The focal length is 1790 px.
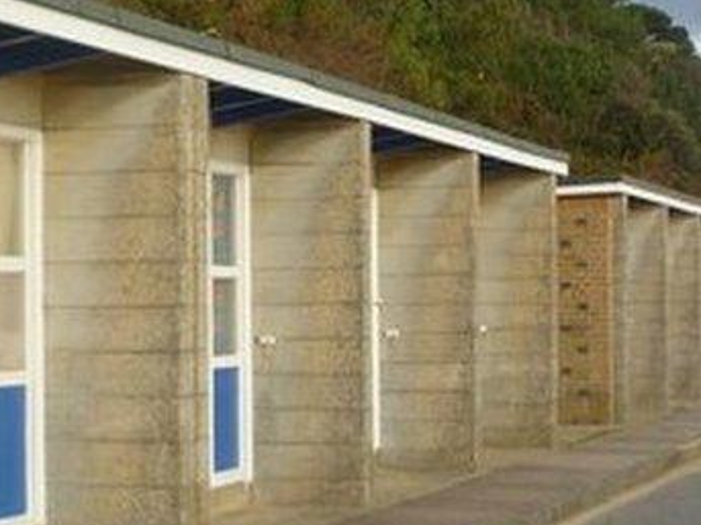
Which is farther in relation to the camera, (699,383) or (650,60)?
(650,60)

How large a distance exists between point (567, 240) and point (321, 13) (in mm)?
11343

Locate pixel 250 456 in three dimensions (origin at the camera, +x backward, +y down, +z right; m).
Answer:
(-14.29, 1.55, -0.79)

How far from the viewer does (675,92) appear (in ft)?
233

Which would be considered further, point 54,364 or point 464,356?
point 464,356

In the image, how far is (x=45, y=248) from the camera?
444 inches

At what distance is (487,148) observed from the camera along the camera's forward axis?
58.0ft

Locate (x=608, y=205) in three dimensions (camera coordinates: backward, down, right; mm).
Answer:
(-22361, -718, 3227)

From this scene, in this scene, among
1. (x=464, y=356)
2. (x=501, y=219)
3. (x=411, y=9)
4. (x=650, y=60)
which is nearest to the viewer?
(x=464, y=356)

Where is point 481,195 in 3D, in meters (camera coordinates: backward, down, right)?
(-20.16, -0.76, 1.47)

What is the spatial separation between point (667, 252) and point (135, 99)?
1527 cm

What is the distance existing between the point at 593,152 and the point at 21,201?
3551cm

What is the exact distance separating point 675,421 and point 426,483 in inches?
325

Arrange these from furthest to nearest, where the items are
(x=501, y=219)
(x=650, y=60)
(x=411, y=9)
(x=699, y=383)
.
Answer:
(x=650, y=60) → (x=411, y=9) → (x=699, y=383) → (x=501, y=219)

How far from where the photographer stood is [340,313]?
14.2 m

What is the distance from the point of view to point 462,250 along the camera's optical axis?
55.9 ft

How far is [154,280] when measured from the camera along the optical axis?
435 inches

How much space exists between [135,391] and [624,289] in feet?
41.3

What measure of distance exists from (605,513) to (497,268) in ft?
18.0

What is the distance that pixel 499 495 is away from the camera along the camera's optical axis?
15.0 meters

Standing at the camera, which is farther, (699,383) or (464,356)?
(699,383)

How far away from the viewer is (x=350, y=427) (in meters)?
14.1

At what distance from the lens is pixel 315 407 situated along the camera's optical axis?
14234mm
